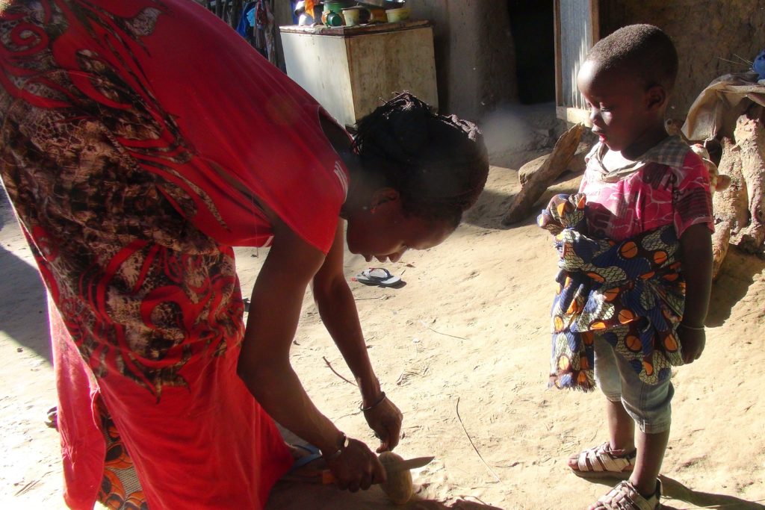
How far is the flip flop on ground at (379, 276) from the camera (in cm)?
437.1
